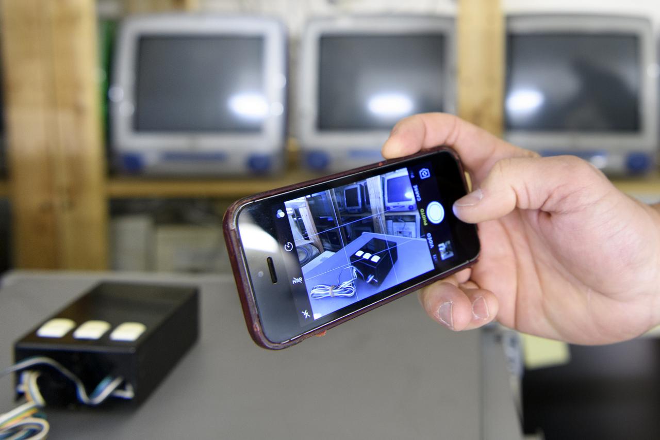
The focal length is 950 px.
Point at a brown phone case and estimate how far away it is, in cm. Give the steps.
Location: (244, 275)
Opposite edges: (238, 289), (464, 176)
Span in the image = sqrt((464 - 238)**2 + (289 - 176)**2) = 253 px
Physical span ~ 12.2 cm
Distance from the camera = focal length * physical span / span in the image = 950 * 12.2 / 253 = 45.8 cm
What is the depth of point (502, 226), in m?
0.600
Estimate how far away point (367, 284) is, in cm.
49.9
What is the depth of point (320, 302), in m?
0.482
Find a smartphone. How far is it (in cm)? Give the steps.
Location: (346, 244)
Opposite edges: (237, 286), (465, 193)
Span in the image = sqrt((465 - 237)**2 + (286 - 193)**2) = 246 px
Physical span ~ 12.8 cm
Distance from the camera = focal length * physical span / span in the image = 950 * 12.8 / 246 = 49.4 cm
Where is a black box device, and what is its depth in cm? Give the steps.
Location: (114, 339)
Opposite edges: (18, 374), (197, 312)
Span in the image = sqrt((197 - 18)**2 + (374 - 312)**2) = 189 px
Physical span ~ 10.2 cm
Distance from the camera = focal length * physical span / span in the image = 950 * 10.2 / 189 = 51.3 cm
